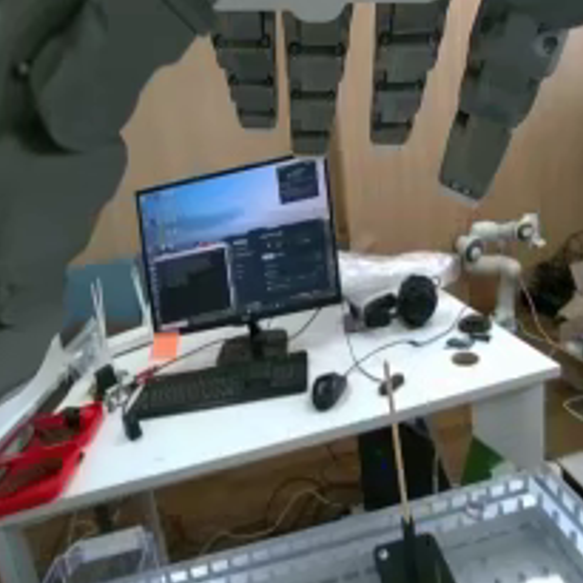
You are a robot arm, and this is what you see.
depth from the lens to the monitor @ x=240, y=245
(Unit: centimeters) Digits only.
108.3
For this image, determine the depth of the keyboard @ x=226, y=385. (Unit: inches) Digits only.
37.8
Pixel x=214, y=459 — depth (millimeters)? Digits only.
750
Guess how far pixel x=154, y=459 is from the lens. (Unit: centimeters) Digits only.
78.3
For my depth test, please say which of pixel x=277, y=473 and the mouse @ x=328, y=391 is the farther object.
pixel x=277, y=473
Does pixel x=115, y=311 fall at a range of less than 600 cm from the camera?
yep
